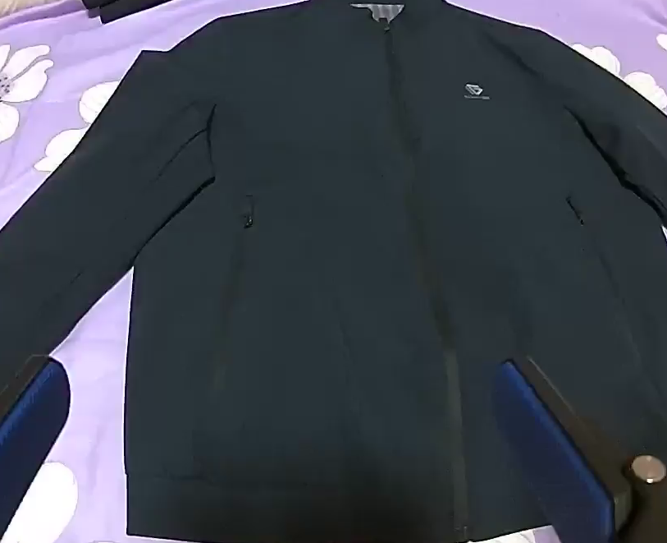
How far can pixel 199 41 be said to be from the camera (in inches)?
22.16

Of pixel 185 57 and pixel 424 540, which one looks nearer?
pixel 424 540

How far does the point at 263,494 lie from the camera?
314 millimetres

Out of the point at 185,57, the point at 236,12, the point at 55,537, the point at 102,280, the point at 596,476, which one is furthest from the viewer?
the point at 236,12

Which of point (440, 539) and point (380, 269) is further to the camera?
point (380, 269)

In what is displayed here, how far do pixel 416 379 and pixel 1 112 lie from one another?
584mm

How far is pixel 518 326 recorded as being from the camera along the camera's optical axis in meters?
0.379

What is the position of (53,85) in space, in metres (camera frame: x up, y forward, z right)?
(0.236, 0.548, -0.360)

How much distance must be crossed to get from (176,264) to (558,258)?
0.328 m

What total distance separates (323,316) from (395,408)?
0.293 ft

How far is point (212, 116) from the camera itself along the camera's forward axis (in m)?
0.496

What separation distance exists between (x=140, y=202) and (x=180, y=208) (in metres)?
0.037

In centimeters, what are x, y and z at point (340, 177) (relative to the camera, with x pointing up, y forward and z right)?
(8.7, 46.2, 0.7)

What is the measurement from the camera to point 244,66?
0.538 meters

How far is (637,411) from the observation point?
340 millimetres

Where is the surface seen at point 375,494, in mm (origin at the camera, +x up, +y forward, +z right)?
(-150, 315, 30)

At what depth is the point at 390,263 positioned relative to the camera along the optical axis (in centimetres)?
41.1

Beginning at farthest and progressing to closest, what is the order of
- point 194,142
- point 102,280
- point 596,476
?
point 194,142
point 102,280
point 596,476

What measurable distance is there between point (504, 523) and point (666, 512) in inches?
11.09

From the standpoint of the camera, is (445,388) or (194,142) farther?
(194,142)

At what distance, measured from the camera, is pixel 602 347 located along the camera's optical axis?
36.9 centimetres

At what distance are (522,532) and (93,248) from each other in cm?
41.4

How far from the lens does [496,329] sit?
37.9 cm
